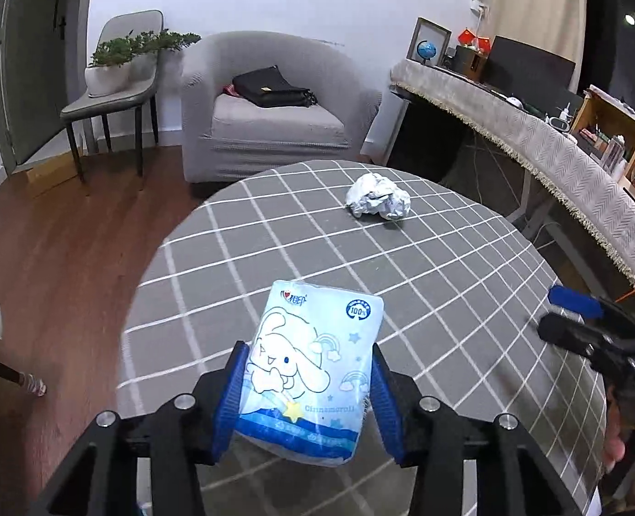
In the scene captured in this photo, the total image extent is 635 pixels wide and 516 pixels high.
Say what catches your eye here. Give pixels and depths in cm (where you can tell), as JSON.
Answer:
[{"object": "light blue tissue pack", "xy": [313, 372], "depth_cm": 10.0}, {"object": "round grey checked table", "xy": [446, 295], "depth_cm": 21.5}, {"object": "long cloth-covered counter", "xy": [537, 125]}, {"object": "crumpled white paper ball", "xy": [379, 197], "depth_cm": 24.1}]

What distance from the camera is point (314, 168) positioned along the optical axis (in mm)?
309

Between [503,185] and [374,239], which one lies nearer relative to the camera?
[374,239]

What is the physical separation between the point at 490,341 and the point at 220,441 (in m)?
0.21

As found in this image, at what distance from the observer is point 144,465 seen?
0.08 meters

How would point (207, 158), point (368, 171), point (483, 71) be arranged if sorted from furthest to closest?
1. point (483, 71)
2. point (207, 158)
3. point (368, 171)

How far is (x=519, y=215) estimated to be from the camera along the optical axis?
998 mm

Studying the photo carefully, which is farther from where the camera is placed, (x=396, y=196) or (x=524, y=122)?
(x=524, y=122)

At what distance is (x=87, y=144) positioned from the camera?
115.0 centimetres

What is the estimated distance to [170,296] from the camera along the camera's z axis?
6.24 inches

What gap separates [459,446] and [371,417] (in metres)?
0.09

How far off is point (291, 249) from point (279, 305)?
0.09 meters

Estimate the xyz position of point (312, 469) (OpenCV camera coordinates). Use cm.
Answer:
(-0.1, 10.2, 10.8)

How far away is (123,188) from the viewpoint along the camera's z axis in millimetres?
1029

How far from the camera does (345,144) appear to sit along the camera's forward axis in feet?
3.32

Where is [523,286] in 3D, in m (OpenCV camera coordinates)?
(0.237, 0.028, 0.257)

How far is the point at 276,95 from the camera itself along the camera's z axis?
38.26 inches

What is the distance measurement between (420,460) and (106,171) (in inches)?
63.24
